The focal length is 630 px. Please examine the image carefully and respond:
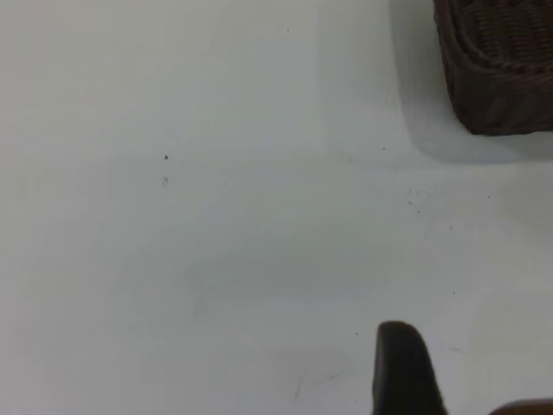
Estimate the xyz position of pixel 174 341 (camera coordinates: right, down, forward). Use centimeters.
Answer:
(-7.0, 9.2, 43.2)

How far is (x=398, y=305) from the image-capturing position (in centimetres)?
44.0

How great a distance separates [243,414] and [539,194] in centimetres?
27.4

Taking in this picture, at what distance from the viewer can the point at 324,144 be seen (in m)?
0.506

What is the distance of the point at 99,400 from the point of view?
415mm

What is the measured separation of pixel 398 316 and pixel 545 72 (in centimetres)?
18.7

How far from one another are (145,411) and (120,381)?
2.7 centimetres

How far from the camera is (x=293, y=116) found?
1.706 ft

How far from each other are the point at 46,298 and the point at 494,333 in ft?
1.028

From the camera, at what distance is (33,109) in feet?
1.735

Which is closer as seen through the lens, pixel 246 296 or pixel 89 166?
pixel 246 296

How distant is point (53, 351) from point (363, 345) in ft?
0.692

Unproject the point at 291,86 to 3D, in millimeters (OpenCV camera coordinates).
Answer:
(13, -102, 535)

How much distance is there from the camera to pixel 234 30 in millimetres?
566

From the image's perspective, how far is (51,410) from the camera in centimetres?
41.3

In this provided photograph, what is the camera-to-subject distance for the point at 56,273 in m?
0.459

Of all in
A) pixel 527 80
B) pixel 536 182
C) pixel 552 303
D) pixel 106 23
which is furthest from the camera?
pixel 106 23

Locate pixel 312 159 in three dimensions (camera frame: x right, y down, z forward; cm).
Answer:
(2.9, -3.8, 49.9)

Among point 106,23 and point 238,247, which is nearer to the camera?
point 238,247

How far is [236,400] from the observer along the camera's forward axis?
16.24 inches

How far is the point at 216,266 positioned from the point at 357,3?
283 mm

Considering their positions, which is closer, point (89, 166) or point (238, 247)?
point (238, 247)

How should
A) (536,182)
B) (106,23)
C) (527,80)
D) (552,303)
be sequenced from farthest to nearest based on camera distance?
(106,23) > (536,182) > (552,303) > (527,80)
